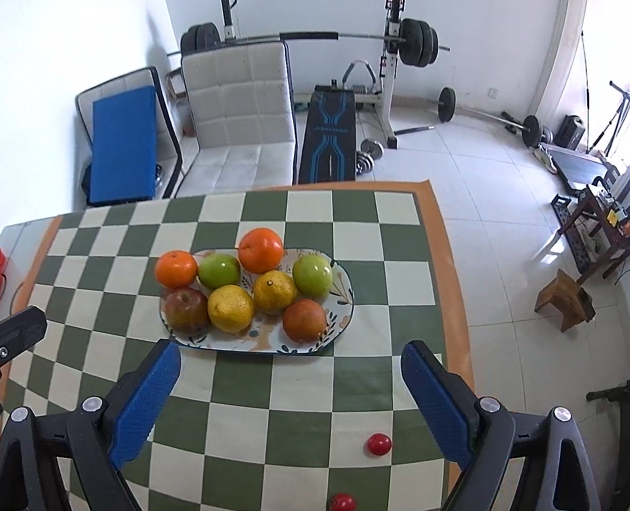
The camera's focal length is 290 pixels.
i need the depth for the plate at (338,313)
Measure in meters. Looks like 0.39 meters.
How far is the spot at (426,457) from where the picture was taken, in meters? Looks like 0.29 meters.
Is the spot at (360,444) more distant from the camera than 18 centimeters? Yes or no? Yes.
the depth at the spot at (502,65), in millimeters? 1630 millimeters.
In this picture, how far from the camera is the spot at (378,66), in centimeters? Depth: 178 centimeters.
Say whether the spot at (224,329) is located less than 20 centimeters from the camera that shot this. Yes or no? No.
